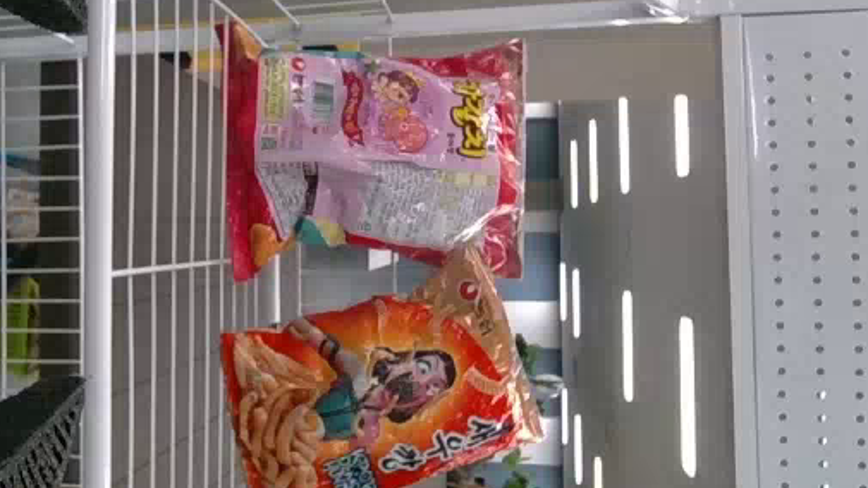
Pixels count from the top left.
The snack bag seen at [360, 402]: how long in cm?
20.2 cm
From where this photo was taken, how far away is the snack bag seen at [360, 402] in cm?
44.2 cm
